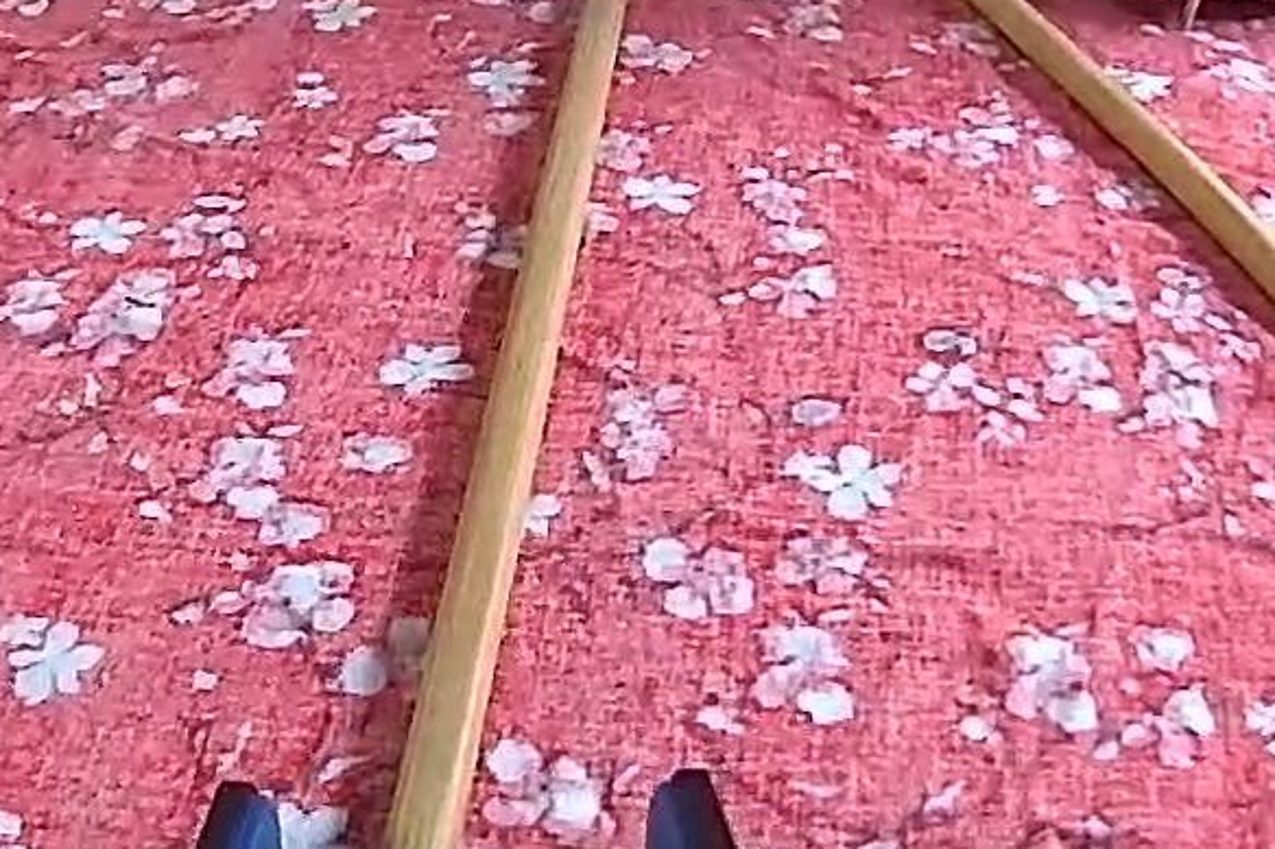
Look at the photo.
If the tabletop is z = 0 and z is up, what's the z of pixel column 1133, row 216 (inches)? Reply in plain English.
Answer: It's 0.0 in up.
